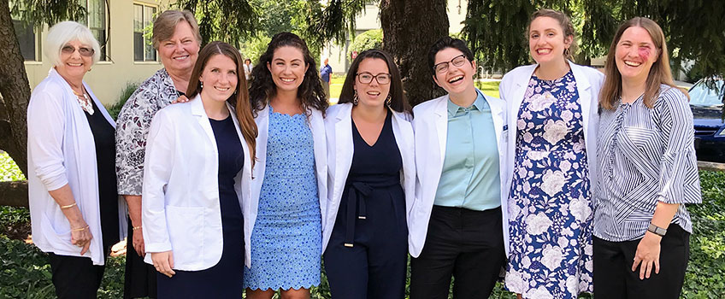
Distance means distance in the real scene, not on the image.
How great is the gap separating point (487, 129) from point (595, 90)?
0.59m

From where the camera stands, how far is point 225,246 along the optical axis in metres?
3.25

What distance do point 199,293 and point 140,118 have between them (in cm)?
90

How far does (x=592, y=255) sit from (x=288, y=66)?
1.83 metres

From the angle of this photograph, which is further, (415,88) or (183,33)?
(415,88)

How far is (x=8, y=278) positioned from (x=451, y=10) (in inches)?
1262

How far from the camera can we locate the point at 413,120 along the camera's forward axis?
12.1 feet

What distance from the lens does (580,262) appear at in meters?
3.43

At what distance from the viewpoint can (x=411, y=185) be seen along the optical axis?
3.54 meters

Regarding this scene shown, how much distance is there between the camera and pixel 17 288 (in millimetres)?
5078

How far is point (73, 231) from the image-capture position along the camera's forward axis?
3.22m

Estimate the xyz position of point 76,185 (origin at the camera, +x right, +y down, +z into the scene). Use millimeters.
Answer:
(-1388, 176, 3244)

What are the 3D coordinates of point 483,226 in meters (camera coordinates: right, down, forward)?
(0.62, 0.40, 3.45)

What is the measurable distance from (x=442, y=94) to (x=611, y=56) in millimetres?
3194

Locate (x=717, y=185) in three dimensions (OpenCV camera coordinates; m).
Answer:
(5.26, 0.54, 9.91)

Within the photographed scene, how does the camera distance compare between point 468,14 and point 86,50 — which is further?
point 468,14

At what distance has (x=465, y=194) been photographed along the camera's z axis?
3.43 m

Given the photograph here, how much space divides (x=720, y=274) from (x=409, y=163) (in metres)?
3.92

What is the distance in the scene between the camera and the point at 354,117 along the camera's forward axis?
11.8 feet

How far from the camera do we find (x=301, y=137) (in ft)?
11.2

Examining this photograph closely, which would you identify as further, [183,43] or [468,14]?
[468,14]
